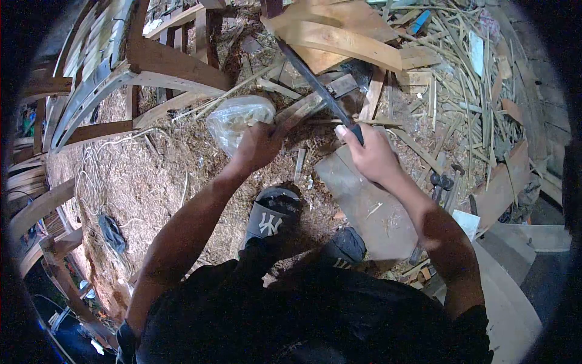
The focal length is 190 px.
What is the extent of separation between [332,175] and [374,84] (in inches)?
9.80

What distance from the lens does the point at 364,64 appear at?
1.136 ft

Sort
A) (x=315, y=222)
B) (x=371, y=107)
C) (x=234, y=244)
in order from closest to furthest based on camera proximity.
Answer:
(x=371, y=107)
(x=315, y=222)
(x=234, y=244)

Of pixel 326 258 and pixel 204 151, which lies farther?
pixel 326 258

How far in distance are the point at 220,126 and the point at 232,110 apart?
60mm

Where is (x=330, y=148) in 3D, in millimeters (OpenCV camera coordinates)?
(86, -93, 427)

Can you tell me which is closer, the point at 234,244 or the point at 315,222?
the point at 315,222

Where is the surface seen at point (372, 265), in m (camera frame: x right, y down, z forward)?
(0.249, 0.244, 0.513)

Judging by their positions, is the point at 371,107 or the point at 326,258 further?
the point at 326,258

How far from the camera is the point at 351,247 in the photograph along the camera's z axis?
1.565 ft

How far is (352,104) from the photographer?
1.357 ft

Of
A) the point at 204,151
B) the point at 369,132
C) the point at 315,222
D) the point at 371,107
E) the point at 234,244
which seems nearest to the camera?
the point at 369,132

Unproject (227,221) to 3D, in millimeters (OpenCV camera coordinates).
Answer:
(-197, 100, 522)

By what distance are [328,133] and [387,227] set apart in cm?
29.3

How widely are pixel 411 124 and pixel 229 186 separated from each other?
0.451m

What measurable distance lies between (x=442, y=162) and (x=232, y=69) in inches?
24.96

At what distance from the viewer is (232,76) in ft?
1.279

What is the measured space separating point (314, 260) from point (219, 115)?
458mm

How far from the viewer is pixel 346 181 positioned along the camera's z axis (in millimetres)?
433

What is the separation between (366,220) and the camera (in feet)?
1.487

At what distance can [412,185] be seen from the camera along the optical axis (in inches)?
10.57

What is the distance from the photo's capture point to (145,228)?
1.790ft

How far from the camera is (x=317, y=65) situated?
30.1 cm
